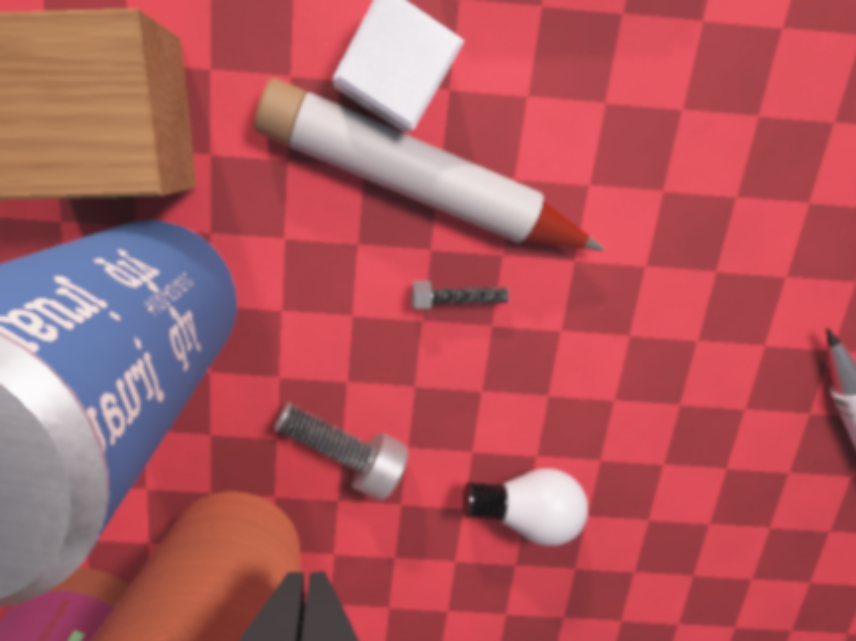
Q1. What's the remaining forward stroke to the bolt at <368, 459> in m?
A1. 0.070 meters

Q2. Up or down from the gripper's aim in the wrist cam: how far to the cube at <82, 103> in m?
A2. up: 0.115 meters

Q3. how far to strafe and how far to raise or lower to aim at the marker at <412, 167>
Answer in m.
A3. right: 0.031 meters / up: 0.099 meters

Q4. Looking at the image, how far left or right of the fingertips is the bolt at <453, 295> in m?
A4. right: 0.047 meters

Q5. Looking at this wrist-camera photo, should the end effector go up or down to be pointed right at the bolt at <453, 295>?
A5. up

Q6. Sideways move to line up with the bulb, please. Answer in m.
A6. right: 0.076 meters

